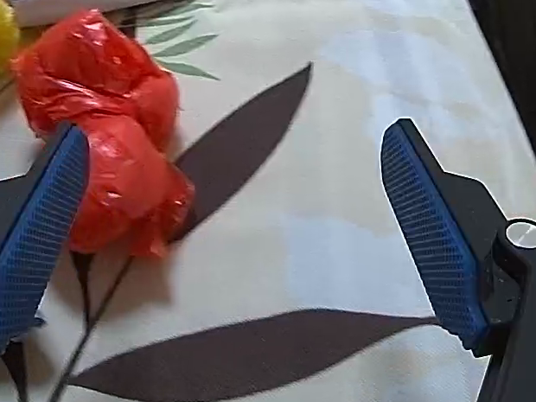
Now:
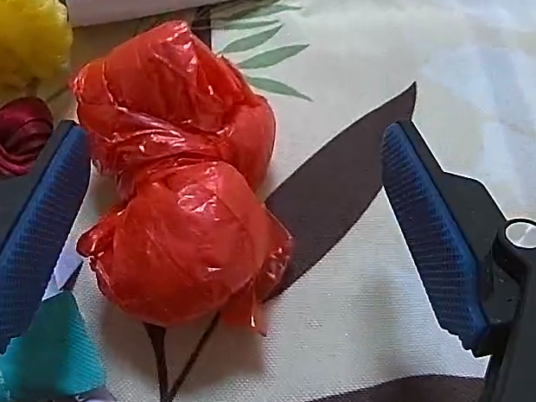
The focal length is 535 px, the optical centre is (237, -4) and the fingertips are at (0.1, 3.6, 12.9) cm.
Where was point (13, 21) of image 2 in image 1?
out of view
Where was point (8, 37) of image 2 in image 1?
out of view
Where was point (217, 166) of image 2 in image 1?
[121, 119]
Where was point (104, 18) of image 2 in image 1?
[46, 19]
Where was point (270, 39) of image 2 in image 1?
[185, 32]
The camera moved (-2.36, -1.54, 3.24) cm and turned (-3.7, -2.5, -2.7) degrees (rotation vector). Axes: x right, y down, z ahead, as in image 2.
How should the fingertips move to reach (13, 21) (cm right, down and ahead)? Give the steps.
In image 1: out of view, so can't triangulate
Estimated depth ≈ 15.2 cm
Right of the camera ≈ -6.8 cm
Down from the camera ≈ 0.8 cm
Offset = (right, down, depth) - fingertips = (-6.8, 0.8, 15.2) - (0.1, 3.6, 12.9) = (-6.9, -2.8, 2.3) cm
Between the fingers? no
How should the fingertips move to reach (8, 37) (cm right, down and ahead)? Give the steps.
In image 1: out of view, so can't triangulate
Estimated depth ≈ 15.4 cm
Right of the camera ≈ -7.1 cm
Down from the camera ≈ 1.3 cm
Offset = (right, down, depth) - fingertips = (-7.1, 1.3, 15.4) - (0.1, 3.6, 12.9) = (-7.2, -2.3, 2.5) cm
Between the fingers? no
